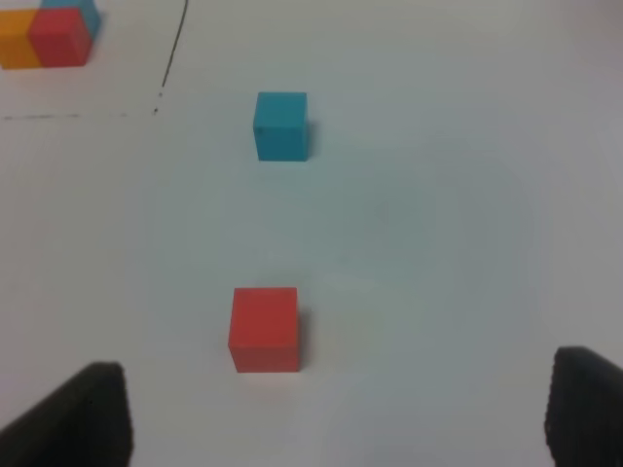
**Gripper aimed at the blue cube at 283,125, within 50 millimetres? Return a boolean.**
True

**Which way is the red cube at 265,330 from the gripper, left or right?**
Left

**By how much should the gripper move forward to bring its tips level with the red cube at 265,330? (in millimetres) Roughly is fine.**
198 millimetres

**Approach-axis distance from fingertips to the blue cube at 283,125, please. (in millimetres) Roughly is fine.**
351 millimetres

